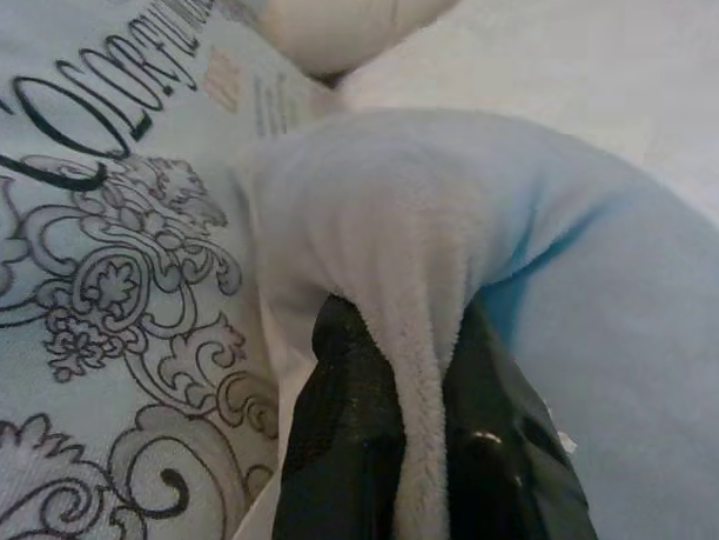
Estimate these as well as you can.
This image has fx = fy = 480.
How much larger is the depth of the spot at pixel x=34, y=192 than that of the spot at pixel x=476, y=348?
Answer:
0.125 metres farther.
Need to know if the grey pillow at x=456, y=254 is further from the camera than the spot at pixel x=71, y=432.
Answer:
Nope
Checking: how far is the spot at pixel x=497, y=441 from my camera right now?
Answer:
It's about 0.056 metres away.
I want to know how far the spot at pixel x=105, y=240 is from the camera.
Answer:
Somewhere near 0.203 metres.
